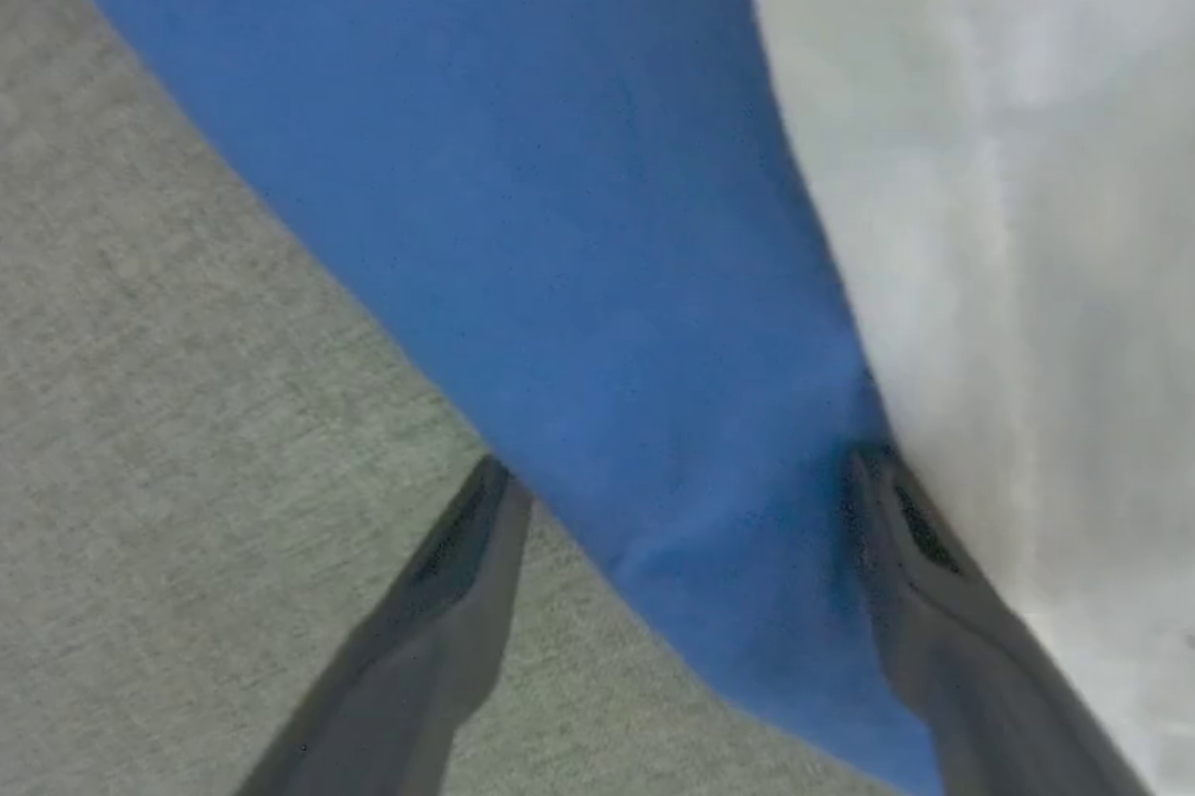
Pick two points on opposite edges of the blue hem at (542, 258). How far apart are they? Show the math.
Physical size ≈ 5.4 cm
Opposite edges: (421, 368), (765, 57)
Size in the image = √((765 - 421)² + (368 - 57)²) = 464 px
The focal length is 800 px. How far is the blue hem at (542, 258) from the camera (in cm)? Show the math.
Distance = focal length · physical size / size in the image = 800 · 5.4 / 464 = 9.3 cm
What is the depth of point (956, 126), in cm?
8.5
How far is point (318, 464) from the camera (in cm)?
10.5
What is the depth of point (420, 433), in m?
0.101
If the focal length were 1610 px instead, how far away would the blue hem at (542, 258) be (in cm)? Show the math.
Distance = focal length · physical size / size in the image = 1610 · 5.4 / 464 = 18.7 cm
